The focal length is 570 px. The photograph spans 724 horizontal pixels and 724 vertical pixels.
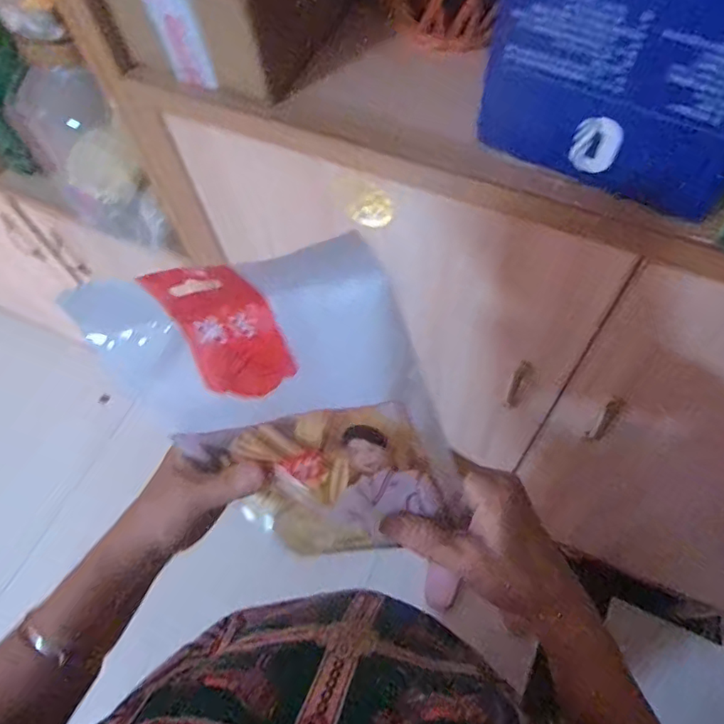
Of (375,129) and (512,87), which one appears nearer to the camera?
(512,87)

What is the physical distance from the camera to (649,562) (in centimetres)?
109.5

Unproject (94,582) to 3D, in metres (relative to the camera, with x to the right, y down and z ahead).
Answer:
(-0.172, 0.142, 0.366)

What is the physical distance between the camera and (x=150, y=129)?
0.58 m

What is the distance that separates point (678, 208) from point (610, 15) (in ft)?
0.46

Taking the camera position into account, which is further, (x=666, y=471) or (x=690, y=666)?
(x=690, y=666)

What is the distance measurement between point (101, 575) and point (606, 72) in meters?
0.45

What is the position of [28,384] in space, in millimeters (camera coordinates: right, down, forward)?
(-1241, 83, 2109)

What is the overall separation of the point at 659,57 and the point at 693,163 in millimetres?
74

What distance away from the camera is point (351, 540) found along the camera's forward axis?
0.36m

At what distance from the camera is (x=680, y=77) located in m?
0.33

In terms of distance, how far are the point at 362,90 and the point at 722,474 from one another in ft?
3.07

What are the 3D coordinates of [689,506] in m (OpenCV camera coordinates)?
(0.604, 0.265, 1.044)

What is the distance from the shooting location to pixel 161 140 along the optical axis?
0.59 metres

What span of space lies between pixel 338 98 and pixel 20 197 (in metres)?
0.60

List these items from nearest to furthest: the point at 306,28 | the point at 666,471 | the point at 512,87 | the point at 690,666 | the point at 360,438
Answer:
the point at 360,438, the point at 512,87, the point at 306,28, the point at 666,471, the point at 690,666

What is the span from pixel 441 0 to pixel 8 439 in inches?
85.98

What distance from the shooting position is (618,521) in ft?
3.78

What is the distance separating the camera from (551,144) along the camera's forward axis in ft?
1.33

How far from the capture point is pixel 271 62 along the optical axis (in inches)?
18.67

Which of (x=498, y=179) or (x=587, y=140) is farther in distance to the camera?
(x=498, y=179)

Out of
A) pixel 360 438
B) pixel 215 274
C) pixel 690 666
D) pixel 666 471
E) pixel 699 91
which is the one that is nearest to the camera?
pixel 215 274

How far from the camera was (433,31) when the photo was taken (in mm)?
479
